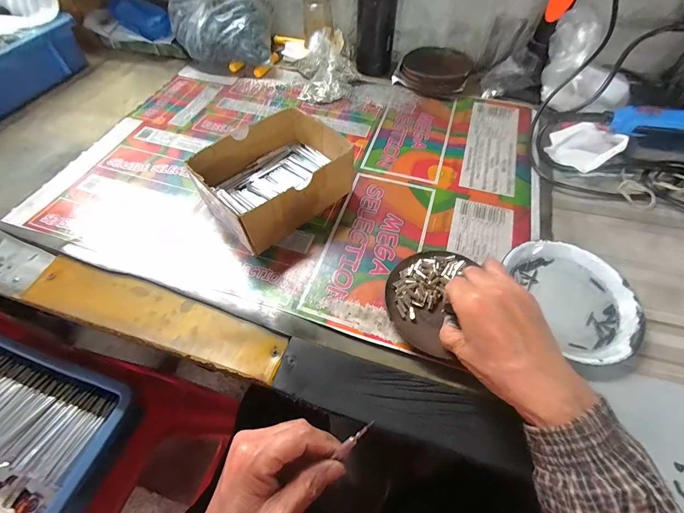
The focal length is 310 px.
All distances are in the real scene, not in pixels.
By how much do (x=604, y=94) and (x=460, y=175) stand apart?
0.24 m

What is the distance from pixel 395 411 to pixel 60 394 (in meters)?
0.41

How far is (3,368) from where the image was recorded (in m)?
0.41

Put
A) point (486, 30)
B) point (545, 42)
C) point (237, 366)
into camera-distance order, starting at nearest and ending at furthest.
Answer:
point (237, 366)
point (545, 42)
point (486, 30)

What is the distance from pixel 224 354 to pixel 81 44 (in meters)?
0.68

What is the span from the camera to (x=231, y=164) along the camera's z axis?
39.3 centimetres

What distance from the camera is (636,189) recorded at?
412 mm

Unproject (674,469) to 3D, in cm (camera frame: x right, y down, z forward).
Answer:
(26.7, 17.1, 25.0)

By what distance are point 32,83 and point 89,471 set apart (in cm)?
59.6

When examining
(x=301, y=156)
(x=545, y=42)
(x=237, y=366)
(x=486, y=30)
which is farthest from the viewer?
(x=486, y=30)

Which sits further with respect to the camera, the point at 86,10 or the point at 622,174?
the point at 86,10

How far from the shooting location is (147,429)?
460mm

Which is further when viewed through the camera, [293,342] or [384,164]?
[384,164]

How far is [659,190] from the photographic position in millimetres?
410

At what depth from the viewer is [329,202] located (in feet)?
1.28

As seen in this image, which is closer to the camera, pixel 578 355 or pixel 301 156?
pixel 578 355

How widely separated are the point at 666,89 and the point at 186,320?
756 millimetres

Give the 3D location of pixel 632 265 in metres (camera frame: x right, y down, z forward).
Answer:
(0.329, 0.010, 0.353)

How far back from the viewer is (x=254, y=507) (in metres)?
0.21

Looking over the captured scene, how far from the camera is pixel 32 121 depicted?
0.49 meters

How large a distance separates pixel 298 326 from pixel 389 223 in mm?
169

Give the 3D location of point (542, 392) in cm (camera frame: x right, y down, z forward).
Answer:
(13.2, 9.0, 20.5)

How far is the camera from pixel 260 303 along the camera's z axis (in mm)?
321
